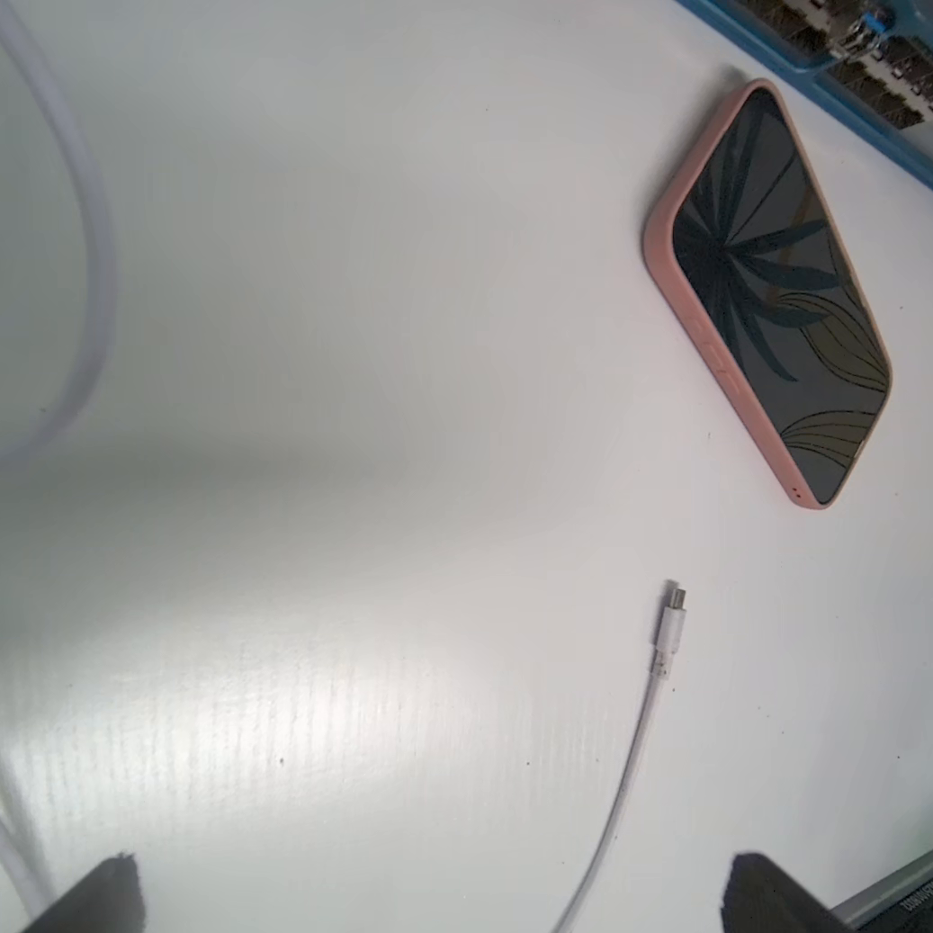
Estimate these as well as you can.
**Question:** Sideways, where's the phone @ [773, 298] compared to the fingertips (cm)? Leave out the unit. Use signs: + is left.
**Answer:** -12.6

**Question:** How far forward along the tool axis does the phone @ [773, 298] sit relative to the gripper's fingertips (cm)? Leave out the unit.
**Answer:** 17.2

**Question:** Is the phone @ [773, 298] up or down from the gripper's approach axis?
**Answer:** up

